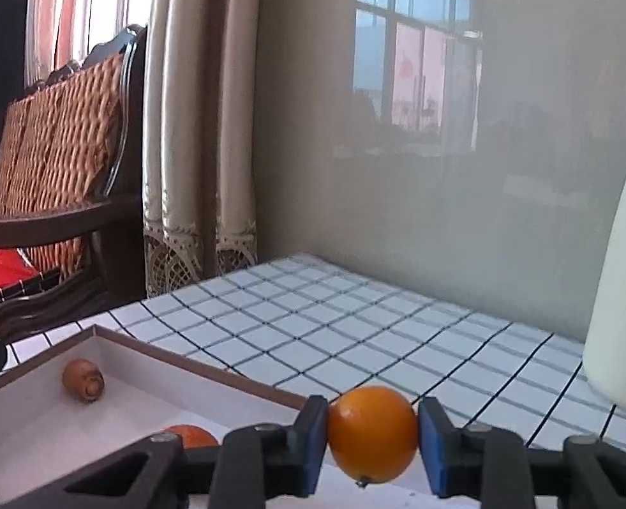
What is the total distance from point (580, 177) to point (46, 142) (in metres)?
1.28

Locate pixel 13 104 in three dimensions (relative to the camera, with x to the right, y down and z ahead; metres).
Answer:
(-1.350, -0.685, 1.743)

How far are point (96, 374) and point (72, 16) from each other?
1.91 m

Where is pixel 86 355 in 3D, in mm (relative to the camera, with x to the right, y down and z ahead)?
(-186, 77, 351)

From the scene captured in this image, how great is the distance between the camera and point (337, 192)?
65.5 centimetres

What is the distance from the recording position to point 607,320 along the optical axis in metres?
0.33

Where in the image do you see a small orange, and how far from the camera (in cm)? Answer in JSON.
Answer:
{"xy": [372, 434], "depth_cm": 11.8}

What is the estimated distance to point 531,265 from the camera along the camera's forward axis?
18.63 inches

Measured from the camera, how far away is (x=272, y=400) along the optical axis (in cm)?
28.3

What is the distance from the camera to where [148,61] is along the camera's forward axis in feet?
2.21

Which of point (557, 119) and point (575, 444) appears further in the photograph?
point (557, 119)

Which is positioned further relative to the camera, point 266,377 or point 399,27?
point 399,27

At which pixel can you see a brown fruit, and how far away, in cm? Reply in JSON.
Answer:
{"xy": [83, 379], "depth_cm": 32.4}

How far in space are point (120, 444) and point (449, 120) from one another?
462 mm

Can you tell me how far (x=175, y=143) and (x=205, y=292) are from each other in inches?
9.73

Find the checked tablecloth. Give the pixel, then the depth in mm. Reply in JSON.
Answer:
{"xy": [385, 321], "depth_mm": 485}

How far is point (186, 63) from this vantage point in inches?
25.16

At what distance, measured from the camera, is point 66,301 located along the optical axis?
0.78m

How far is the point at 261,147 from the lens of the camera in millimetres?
751

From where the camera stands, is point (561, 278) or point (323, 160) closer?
point (561, 278)
